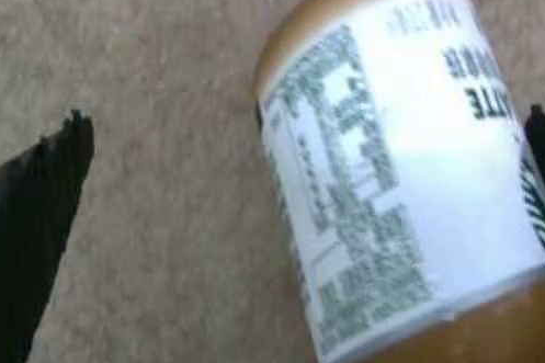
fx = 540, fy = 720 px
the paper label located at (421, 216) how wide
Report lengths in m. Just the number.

0.049

